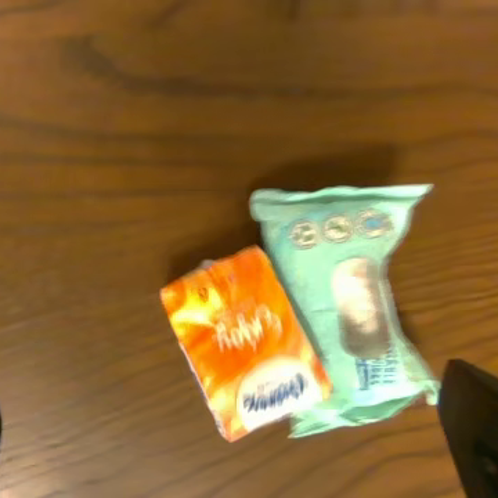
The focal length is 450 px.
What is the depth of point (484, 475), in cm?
8.2
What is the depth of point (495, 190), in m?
0.263
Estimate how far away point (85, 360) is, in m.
0.218
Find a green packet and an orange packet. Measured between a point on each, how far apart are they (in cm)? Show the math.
Green packet: at (332, 228), depth ≈ 20.5 cm
Orange packet: at (259, 372), depth ≈ 19.1 cm
Offset across the image ≈ 7.1 cm
Depth offset = 20.5 - 19.1 = 1.4 cm
Distance = √(offset across the image² + depth offset²) = √(7.1² + 1.4²) = 7.2 cm
